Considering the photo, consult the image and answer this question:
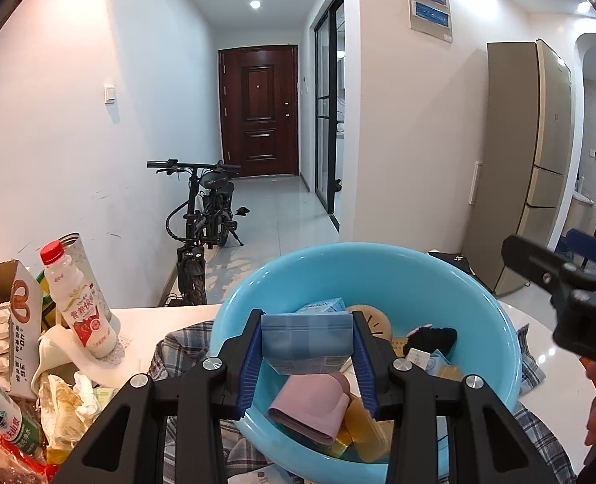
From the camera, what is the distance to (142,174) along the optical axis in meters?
1.230

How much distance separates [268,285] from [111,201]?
1086 millimetres

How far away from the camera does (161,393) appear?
6.1 cm

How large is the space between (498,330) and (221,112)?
400.1cm

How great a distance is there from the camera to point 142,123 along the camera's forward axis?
1.162 metres

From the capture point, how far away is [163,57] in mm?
1255

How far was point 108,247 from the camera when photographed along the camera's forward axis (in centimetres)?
90.0

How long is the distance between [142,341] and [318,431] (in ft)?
1.032

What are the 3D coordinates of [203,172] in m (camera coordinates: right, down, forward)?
(-0.460, -0.341, 1.137)

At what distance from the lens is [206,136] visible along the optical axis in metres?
2.645

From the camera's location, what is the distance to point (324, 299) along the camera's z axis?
335mm

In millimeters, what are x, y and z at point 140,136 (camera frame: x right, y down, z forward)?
(-919, -625, 1163)

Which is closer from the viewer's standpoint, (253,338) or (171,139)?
(253,338)

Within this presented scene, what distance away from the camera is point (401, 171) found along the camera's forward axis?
139.6 cm

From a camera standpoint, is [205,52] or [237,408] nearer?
[237,408]

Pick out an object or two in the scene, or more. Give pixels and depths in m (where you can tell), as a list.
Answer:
- blue-grey packet (307, 339): 0.100 m
- green-labelled bottle (7, 416)
- red-capped drink bottle (78, 302)
- cloth (240, 450): 0.185 m
- light blue basin (481, 306): 0.225 m

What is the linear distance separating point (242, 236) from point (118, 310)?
1844mm

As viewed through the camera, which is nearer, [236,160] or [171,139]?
[171,139]
